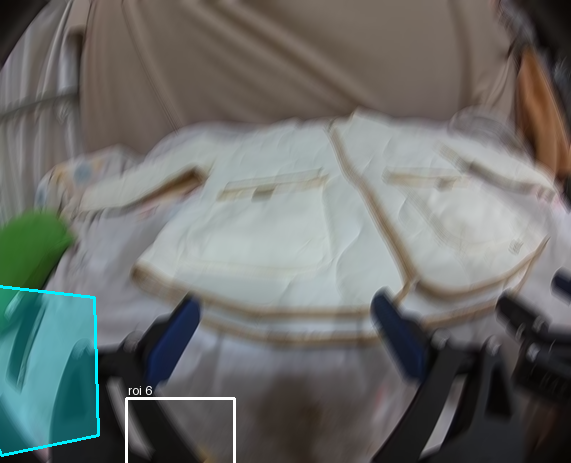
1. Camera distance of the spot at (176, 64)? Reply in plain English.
The camera sees the spot at (176, 64) at a depth of 44.2 cm.
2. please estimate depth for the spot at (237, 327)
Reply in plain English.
In camera coordinates, the spot at (237, 327) has a depth of 12.8 cm.
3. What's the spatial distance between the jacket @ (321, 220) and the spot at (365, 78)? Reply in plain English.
Taking depth into account, the jacket @ (321, 220) and the spot at (365, 78) are 54.3 cm apart.
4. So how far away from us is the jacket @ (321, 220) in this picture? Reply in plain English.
Measured from the camera, the jacket @ (321, 220) is 19.5 cm away.
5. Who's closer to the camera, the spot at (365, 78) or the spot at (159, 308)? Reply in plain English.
Of the spot at (365, 78) and the spot at (159, 308), the camera is closer to the spot at (159, 308).
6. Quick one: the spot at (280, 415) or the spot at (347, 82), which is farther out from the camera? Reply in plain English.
Checking the spot at (347, 82) against the spot at (280, 415), the farther from the camera turns out to be the spot at (347, 82).
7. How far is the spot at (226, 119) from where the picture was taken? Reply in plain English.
Seen from the camera, the spot at (226, 119) lies at a depth of 55.0 cm.
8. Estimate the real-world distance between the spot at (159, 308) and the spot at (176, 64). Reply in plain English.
The distance from the spot at (159, 308) to the spot at (176, 64) is 65.0 cm.
